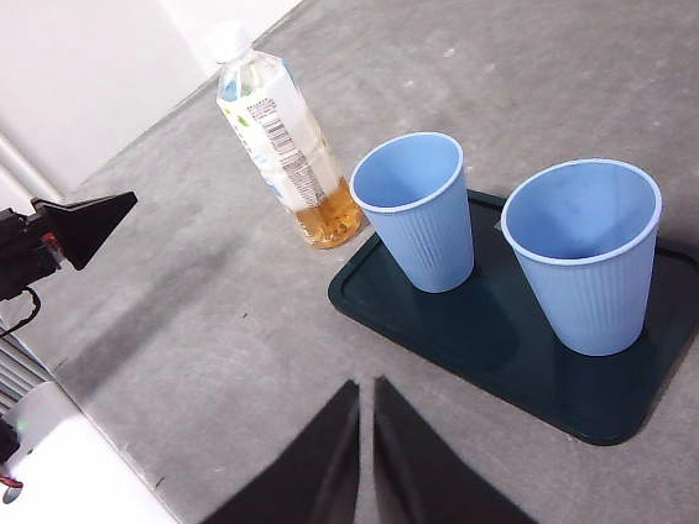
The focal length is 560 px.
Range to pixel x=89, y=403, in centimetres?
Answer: It's about 51.5 centimetres away.
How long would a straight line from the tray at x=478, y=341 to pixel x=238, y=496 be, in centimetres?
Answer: The distance is about 33.8 centimetres.
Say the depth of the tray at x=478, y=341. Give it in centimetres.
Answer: It's roughly 39.7 centimetres from the lens.
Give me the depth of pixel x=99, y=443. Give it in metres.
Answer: Maybe 0.479 metres.
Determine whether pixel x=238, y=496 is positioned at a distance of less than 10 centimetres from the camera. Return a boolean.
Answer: true
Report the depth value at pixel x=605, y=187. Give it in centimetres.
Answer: Its depth is about 32.9 centimetres.
